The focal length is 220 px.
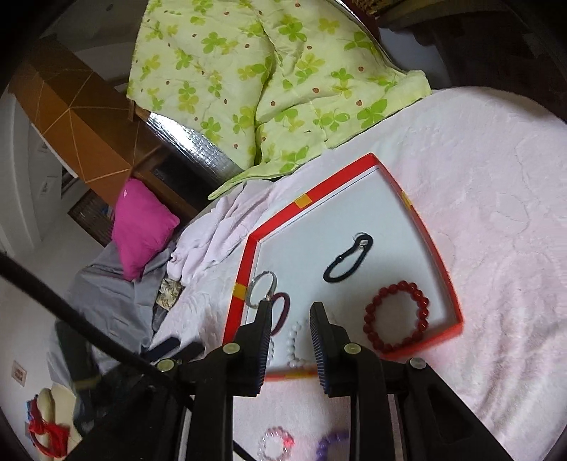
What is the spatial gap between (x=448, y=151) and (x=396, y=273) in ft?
0.68

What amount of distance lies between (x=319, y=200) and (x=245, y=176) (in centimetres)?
39.1

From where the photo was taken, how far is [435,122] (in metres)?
0.27

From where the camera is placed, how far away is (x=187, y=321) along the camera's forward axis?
1.553ft

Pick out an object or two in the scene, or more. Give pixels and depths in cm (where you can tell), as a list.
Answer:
- magenta cushion (144,227): 74.7 cm
- maroon ring bracelet (282,310)
- green clover quilt (255,82): 59.4 cm
- silver bangle (263,288)
- red-rimmed white tray (439,255): 13.8 cm
- red bead bracelet (396,316)

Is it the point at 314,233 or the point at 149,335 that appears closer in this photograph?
the point at 314,233

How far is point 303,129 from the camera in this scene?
23.90 inches

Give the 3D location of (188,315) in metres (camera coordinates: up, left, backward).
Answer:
(-0.164, 0.246, -0.486)

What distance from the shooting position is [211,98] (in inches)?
26.27

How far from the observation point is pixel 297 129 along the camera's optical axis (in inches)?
24.50

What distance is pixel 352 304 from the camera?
0.20 metres

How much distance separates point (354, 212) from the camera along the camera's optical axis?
278mm

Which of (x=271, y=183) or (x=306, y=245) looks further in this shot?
(x=271, y=183)

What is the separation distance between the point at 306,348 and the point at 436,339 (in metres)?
0.13

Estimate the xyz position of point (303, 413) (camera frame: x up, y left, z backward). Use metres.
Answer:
(-0.155, -0.015, -0.164)

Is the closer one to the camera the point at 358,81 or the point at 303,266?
the point at 303,266

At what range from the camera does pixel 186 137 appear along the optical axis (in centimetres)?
87.2

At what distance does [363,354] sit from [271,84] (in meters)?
0.84
